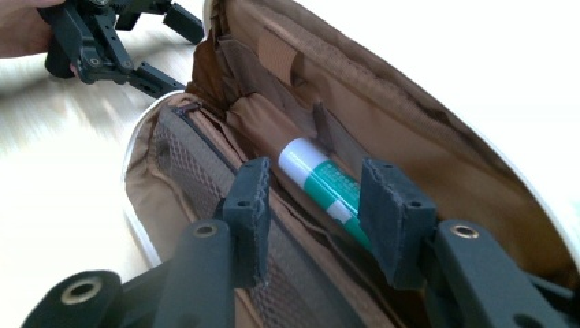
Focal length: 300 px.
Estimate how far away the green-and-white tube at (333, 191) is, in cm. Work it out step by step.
Actual size ≈ 2.4 cm
Edge pixels: (321, 205), (349, 175)
Size in the image = √((349 - 321)² + (205 - 175)²) = 41 px
Depth = focal length × actual size / size in the image = 300 × 2.4 / 41 = 17.6 cm
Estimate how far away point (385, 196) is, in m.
0.084
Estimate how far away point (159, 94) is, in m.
0.246
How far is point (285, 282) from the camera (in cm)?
13.7
